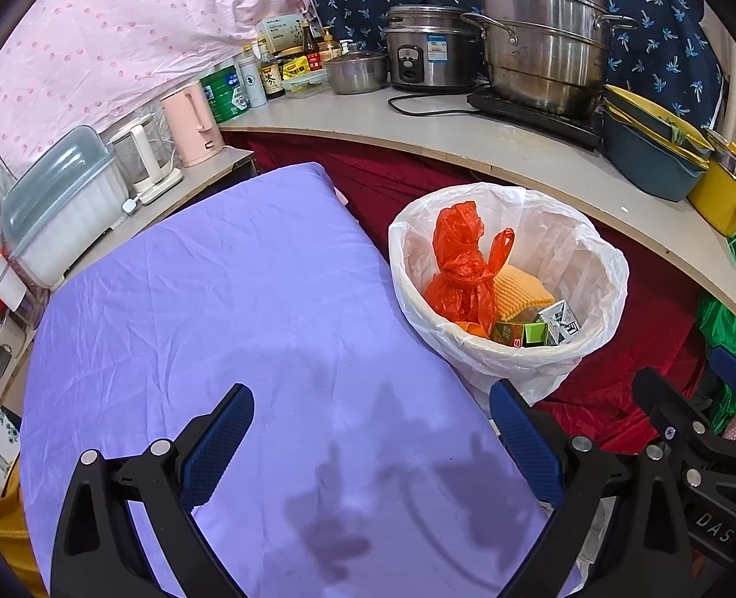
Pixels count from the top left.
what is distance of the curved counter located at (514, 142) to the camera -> Roughly 15.9 in.
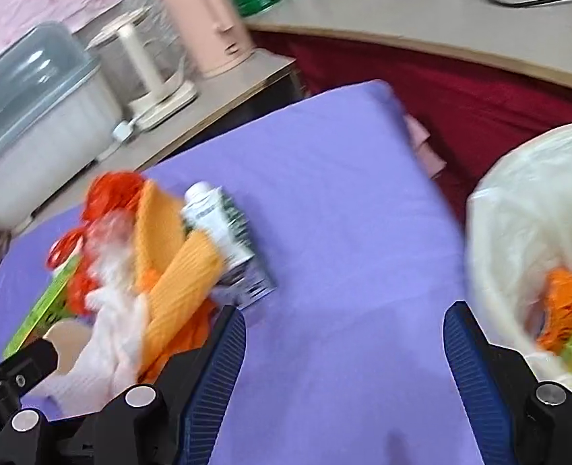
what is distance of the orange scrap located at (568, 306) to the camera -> Roughly 13.6 in.
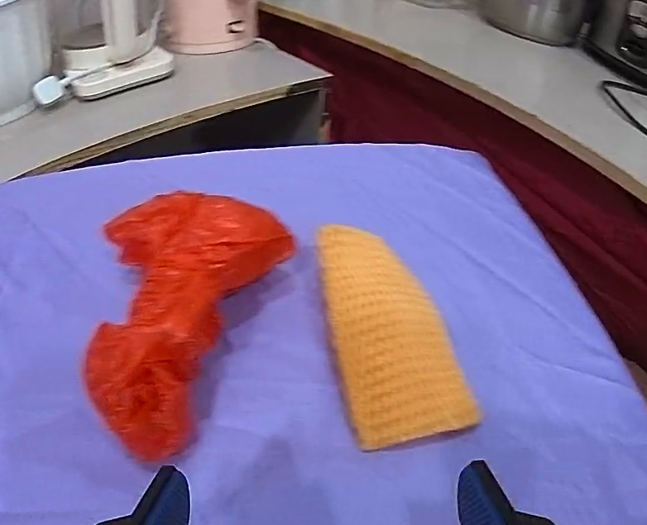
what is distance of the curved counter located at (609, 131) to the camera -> Roughly 18.9 in.
